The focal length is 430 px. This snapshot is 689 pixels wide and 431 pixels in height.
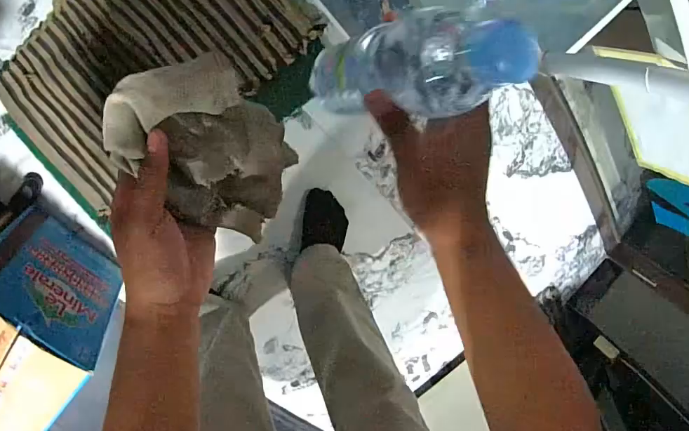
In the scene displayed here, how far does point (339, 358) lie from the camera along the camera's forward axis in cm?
71.1

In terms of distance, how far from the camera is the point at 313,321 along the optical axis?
0.810m

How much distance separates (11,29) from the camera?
62.2 cm

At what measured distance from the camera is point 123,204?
28.0cm

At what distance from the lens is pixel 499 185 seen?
3.528 feet

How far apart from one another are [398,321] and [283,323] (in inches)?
12.38

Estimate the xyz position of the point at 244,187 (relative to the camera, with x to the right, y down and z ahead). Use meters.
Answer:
(-0.077, -0.022, 0.328)

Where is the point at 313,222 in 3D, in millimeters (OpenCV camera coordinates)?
(-69, 15, 955)

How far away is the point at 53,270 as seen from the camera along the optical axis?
2.174 ft

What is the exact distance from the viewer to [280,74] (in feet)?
2.659

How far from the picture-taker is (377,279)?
1.075 metres

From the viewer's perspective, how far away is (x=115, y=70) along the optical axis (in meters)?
0.705

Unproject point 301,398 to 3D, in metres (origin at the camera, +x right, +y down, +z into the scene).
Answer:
(-0.114, 0.528, 1.164)
